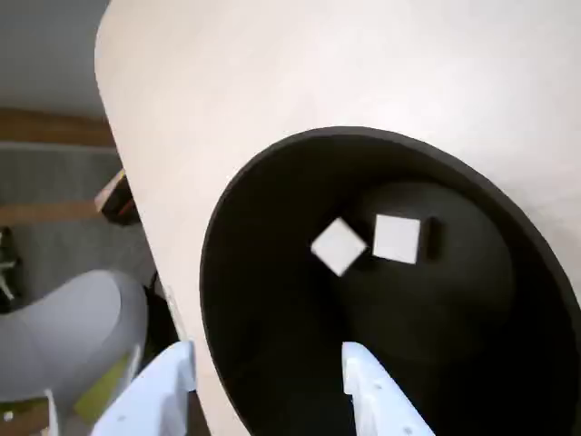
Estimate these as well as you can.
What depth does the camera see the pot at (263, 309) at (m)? 0.200
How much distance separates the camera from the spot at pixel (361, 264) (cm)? 20.5
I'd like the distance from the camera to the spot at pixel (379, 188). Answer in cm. 19.3
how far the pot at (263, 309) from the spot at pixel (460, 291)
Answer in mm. 113
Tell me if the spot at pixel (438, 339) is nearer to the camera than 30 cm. yes
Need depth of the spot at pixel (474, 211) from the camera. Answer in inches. 6.6
